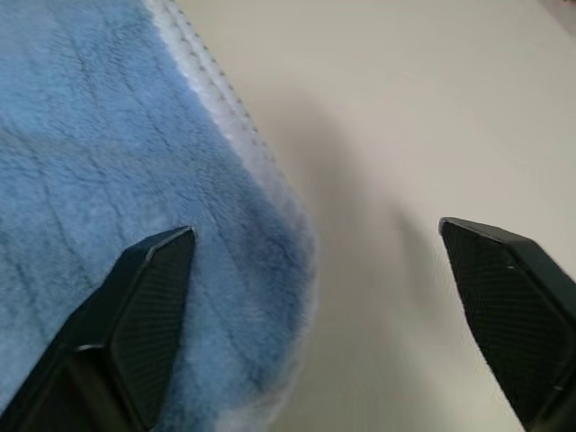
Prompt: From the camera, how far is the spot at pixel (x=31, y=332)? Reply in plain English.
Response: 0.076 m.

Prompt: How far away from the viewer does the spot at pixel (x=103, y=58) sit? Reply in plain English.
Response: 0.117 m or so.

Prompt: How far from the camera would you say the spot at pixel (x=126, y=120) is? Reply in plain English.
Response: Approximately 0.109 m.

Prompt: What's the distance to the spot at pixel (x=245, y=237) from the camera position? Reply in plain English.
Response: I'd estimate 0.098 m.

